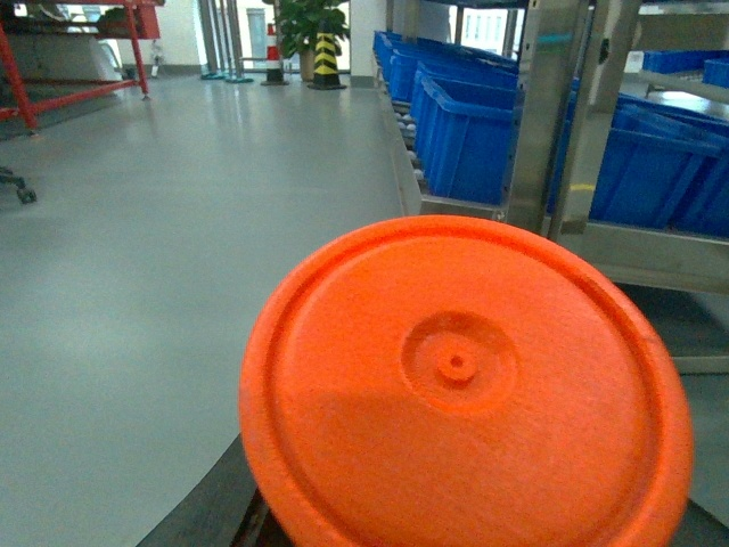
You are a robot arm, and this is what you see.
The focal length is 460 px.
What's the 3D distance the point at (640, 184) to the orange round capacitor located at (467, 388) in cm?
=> 88.6cm
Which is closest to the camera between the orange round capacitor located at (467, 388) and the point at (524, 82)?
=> the orange round capacitor located at (467, 388)
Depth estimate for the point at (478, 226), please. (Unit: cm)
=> 7.1cm
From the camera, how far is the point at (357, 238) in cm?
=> 7.1cm
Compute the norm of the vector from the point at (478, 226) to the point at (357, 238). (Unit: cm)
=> 1.9cm
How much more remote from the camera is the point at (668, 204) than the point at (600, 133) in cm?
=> 21.3cm
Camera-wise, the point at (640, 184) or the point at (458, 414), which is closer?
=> the point at (458, 414)
